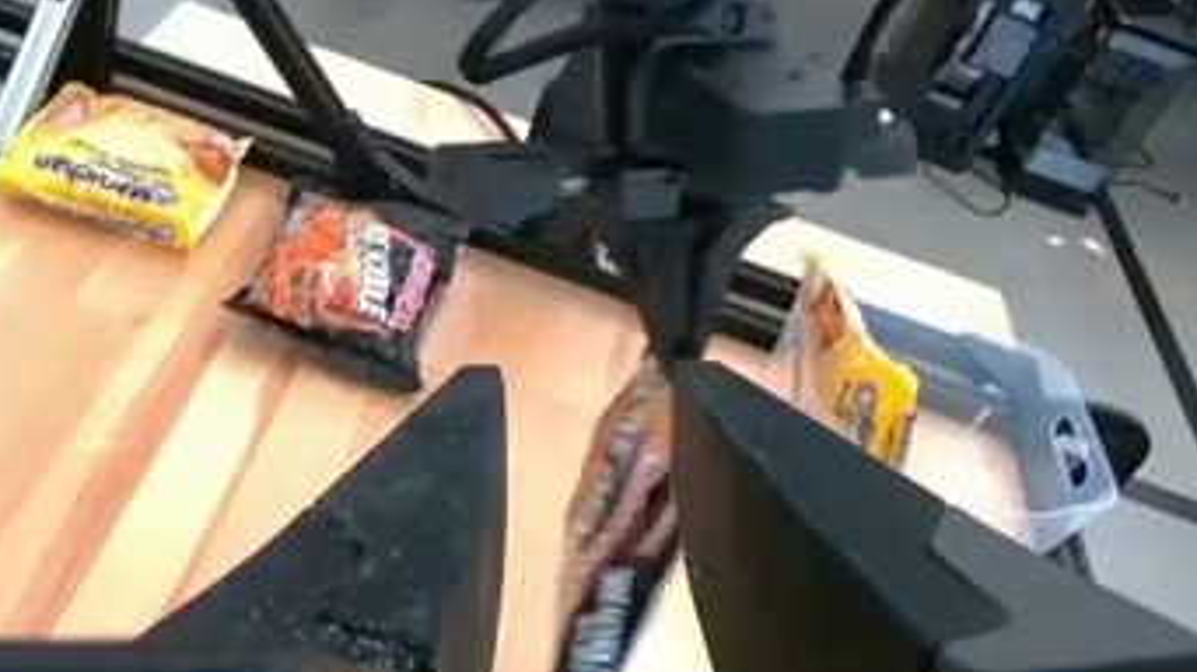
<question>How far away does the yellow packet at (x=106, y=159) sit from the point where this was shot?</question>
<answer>The depth is 72.8cm.</answer>
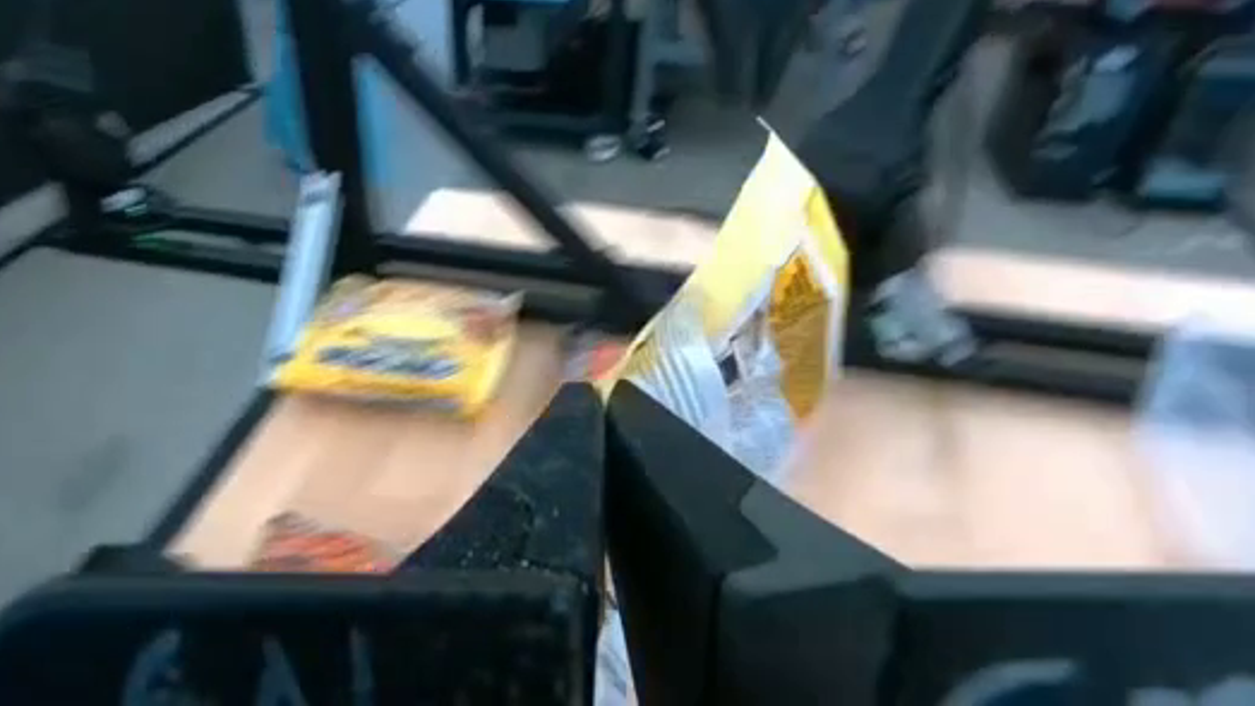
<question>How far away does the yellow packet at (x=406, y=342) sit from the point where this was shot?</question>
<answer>The depth is 51.5cm.</answer>
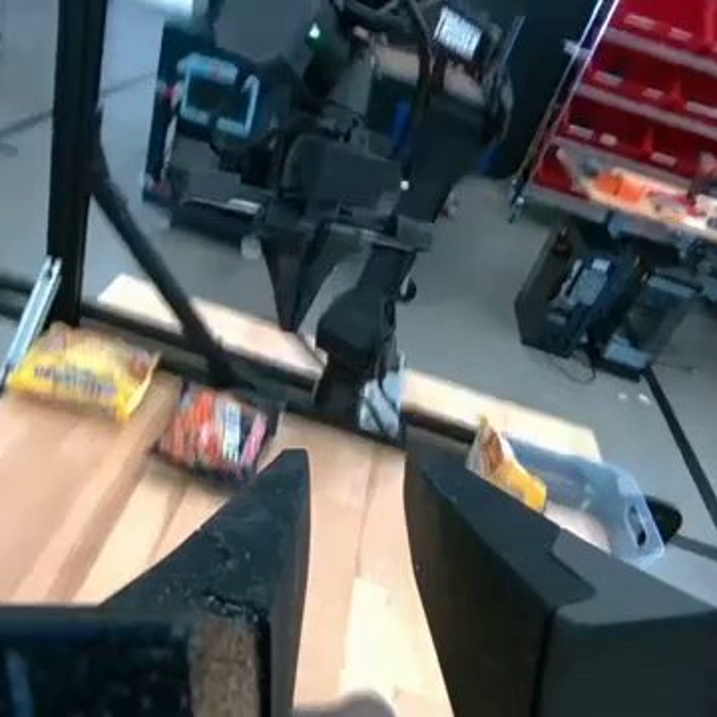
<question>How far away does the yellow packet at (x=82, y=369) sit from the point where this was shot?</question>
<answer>The depth is 72.4cm.</answer>
